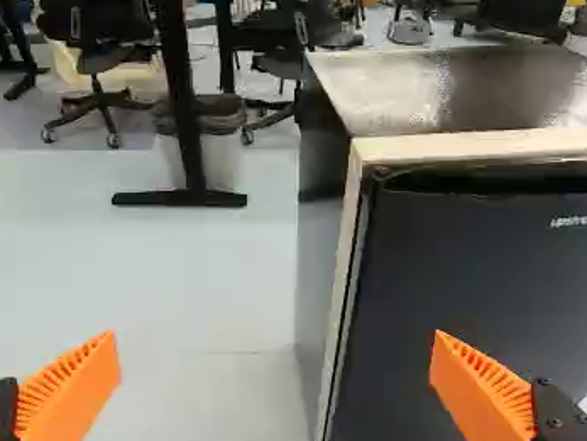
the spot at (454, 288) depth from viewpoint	48 centimeters
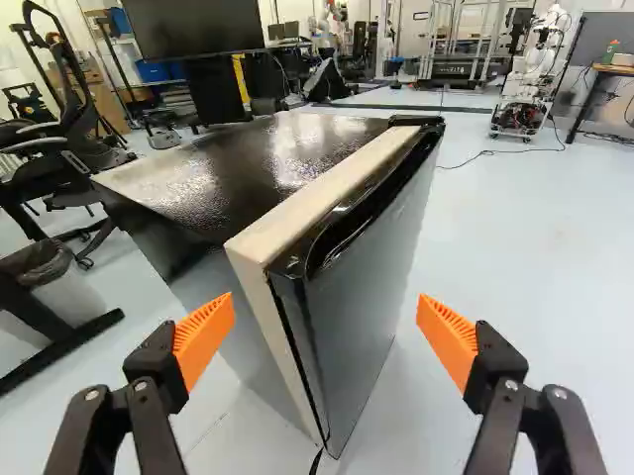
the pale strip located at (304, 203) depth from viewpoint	25 centimeters
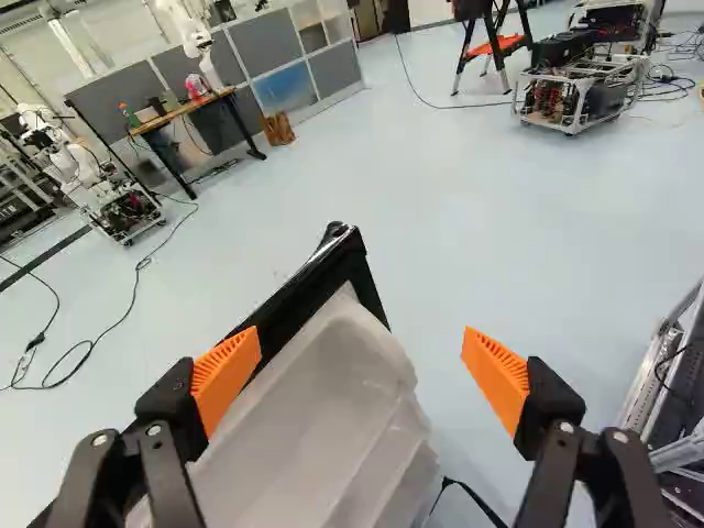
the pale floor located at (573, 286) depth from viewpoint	102 centimeters
